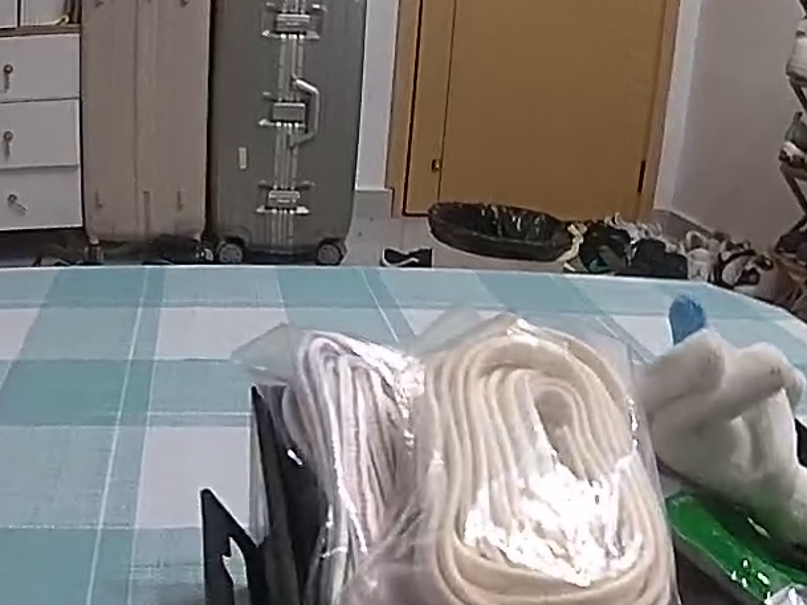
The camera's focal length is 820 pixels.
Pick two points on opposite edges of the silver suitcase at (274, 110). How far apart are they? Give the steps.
Physical size ≈ 34.3 cm
Opposite edges: (212, 108), (359, 114)
Apparent size = √((359 − 212)² + (114 − 108)²) = 147 px
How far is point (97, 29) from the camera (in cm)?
164.9
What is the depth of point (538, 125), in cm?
241.8
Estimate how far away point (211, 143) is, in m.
1.84
